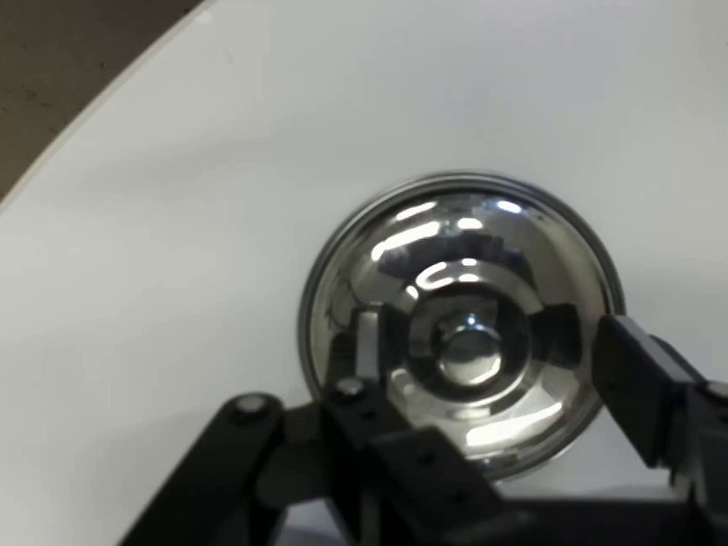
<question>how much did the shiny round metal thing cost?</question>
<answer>Can't tell from the photo.</answer>
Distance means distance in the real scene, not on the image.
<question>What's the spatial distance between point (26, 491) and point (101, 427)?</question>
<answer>3.4 centimeters</answer>
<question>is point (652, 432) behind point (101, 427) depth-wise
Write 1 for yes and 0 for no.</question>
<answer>0</answer>
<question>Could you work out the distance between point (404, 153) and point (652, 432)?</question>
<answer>9.9 centimeters</answer>
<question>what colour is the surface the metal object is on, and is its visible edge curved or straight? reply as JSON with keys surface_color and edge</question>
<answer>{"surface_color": "white", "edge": "curved"}</answer>
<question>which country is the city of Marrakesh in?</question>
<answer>Marrakesh is in Morocco.</answer>
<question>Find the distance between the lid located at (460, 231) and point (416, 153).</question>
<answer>2.6 centimeters</answer>
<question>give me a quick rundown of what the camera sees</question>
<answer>A shiny, round metal object with a knob-like centre, probably a lid, sits on a white surface. Black gripper fingers reach in from the bottom and right, on either side of it. A patch of dark brownish floor shows in the top left corner.</answer>
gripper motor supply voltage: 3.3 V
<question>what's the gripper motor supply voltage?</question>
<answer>3.3 V</answer>
